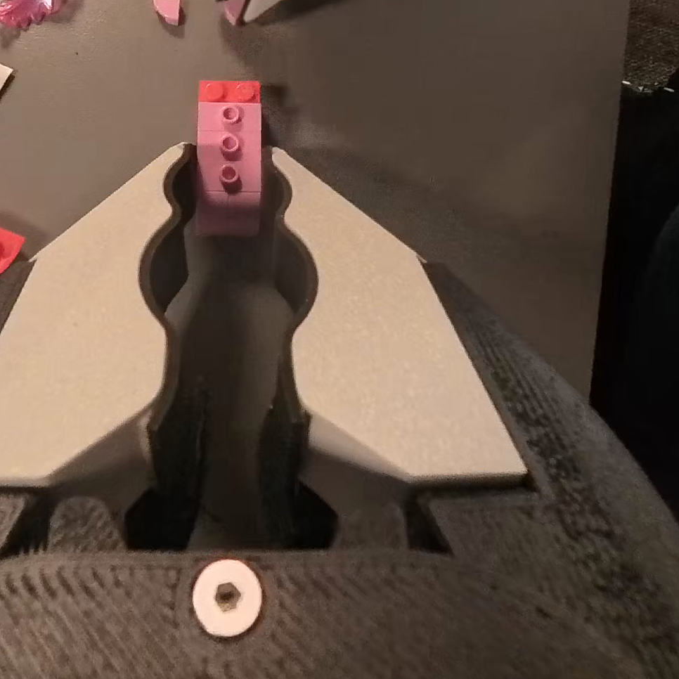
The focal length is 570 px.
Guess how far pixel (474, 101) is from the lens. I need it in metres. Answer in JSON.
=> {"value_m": 0.164}
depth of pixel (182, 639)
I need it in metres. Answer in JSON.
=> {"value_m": 0.053}
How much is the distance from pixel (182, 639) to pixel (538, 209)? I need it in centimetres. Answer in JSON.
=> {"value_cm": 14.7}
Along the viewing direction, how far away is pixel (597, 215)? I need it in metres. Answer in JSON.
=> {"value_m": 0.171}
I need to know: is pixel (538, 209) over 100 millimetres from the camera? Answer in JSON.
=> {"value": true}
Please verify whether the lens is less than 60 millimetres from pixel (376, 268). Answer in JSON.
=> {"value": false}
